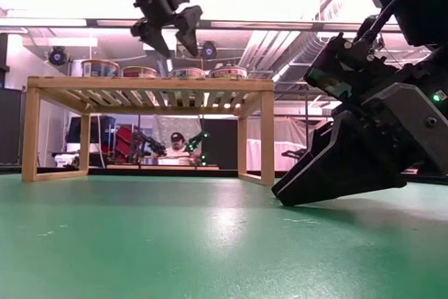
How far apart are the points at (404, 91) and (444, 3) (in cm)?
9.8
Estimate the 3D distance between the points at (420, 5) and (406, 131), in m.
0.115
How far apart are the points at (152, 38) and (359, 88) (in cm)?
51.0
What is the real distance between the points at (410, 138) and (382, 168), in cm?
4.0
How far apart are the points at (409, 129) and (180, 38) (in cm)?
48.0
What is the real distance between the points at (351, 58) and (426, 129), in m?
0.080
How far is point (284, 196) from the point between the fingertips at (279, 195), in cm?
3.4
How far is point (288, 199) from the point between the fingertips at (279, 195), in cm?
3.4
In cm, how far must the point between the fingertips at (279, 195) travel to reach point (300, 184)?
4.1
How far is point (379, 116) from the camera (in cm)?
22.6
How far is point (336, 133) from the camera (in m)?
0.212
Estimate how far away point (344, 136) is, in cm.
20.6
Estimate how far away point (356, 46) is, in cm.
22.0
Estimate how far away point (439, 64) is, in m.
0.228
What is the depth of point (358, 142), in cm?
20.3
